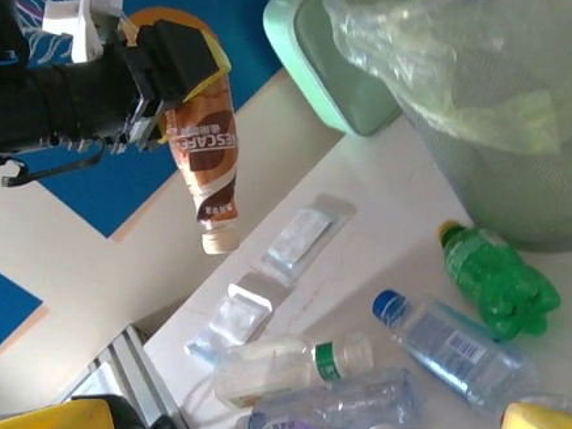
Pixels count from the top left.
[request] Which of the two, the point at (422, 260) or the point at (126, 352), is further from the camera?
[reply] The point at (126, 352) is deeper.
[request] What's the length of the vector from the point at (344, 251) to the point at (80, 32)?
[reply] Estimated: 14.8 inches.
[request] Estimate the distance between the camera and the point at (80, 32).
[reply] About 15.9 inches from the camera.
[request] In this picture, how far from the camera is the point at (286, 301)?
[reply] It's roughly 25.0 inches from the lens.
[request] Please report the distance between the lens and the point at (431, 63).
[reply] 13.2 inches.
[request] Which is more close to camera, the point at (344, 251) or the point at (186, 281)?
[reply] The closer one is the point at (344, 251).
[request] How much distance lies between the point at (286, 301) and the point at (186, 281), point to point?
[reply] Roughly 9.7 inches.
